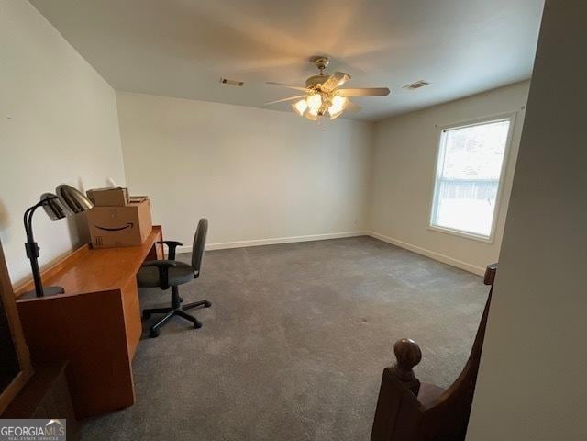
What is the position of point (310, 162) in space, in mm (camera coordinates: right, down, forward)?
(340, -1167, 4922)

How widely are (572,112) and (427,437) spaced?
0.82 metres

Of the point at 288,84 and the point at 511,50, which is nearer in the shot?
the point at 511,50

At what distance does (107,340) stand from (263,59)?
267 cm

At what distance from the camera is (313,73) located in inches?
112

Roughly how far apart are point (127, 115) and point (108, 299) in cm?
332

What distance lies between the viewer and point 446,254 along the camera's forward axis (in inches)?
160

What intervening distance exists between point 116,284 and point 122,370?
49cm

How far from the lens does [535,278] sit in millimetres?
486

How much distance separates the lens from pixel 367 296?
2.90 m

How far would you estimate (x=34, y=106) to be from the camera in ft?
5.55

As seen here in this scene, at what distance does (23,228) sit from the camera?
1538 mm

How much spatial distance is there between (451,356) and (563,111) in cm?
214

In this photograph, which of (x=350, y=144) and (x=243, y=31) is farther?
(x=350, y=144)

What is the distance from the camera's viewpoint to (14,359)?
1021 millimetres

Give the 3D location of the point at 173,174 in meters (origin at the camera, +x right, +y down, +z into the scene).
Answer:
(-1.95, -0.75, 4.00)

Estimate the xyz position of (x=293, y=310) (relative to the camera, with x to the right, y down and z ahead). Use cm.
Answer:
(0, 94, 258)

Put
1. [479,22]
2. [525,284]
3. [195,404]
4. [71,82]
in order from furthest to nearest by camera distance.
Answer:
[71,82], [479,22], [195,404], [525,284]

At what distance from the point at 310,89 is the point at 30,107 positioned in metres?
2.21

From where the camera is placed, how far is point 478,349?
0.63 metres

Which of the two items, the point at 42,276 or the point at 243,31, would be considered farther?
the point at 243,31

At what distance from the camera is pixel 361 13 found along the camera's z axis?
1.79 m

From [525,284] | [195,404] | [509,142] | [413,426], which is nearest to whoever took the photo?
[525,284]
